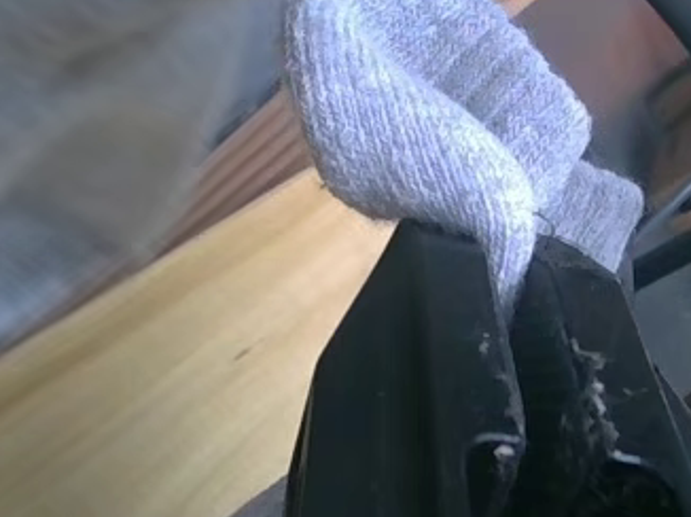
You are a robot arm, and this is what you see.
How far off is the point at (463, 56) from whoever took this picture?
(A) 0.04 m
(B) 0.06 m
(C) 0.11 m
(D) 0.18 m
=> (C)
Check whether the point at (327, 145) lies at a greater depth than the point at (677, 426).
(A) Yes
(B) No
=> (A)
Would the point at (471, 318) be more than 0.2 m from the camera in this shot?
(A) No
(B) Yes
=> (A)
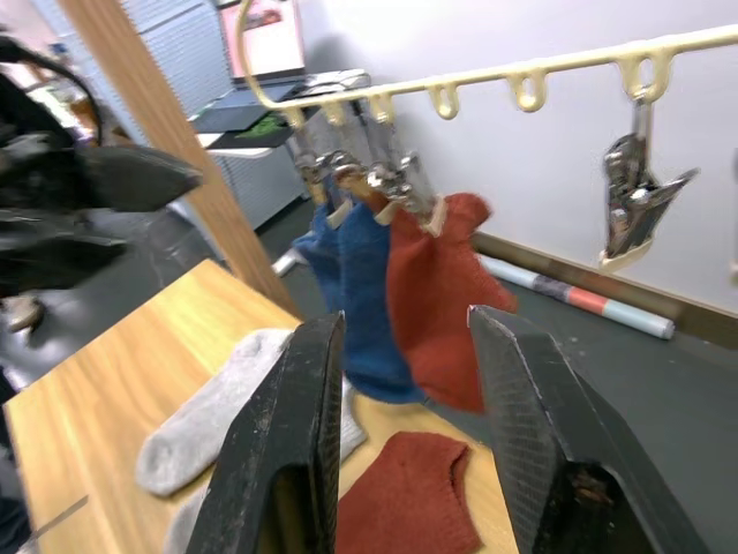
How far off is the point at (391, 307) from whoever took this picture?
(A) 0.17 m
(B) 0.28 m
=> (B)
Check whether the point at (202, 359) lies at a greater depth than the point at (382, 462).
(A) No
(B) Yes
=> (B)
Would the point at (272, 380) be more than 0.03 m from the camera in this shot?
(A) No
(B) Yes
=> (B)
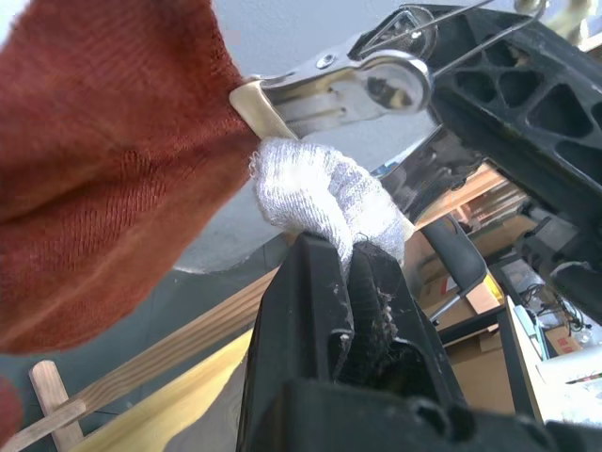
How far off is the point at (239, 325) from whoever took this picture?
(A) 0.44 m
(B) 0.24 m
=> (A)
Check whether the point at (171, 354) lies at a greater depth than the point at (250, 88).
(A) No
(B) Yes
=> (B)
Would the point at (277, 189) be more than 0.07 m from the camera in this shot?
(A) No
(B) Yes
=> (B)
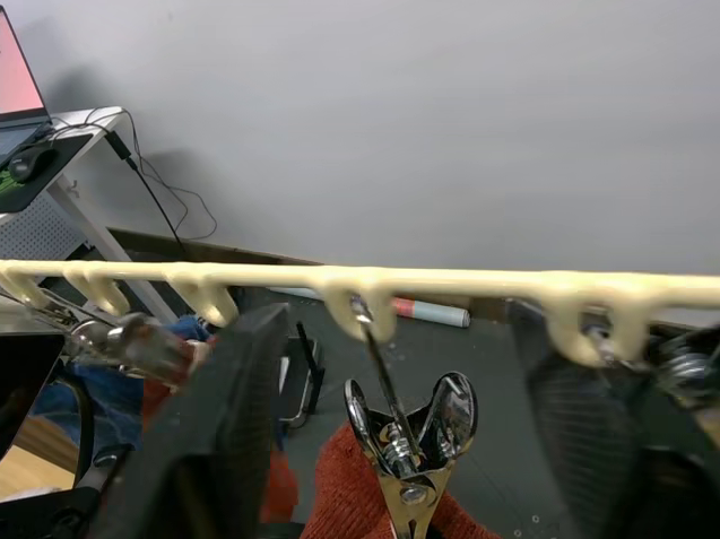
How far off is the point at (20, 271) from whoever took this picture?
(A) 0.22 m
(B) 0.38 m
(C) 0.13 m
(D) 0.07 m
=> (C)
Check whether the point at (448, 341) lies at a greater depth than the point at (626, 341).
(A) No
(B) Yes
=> (B)
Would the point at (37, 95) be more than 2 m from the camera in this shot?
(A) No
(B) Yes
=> (A)
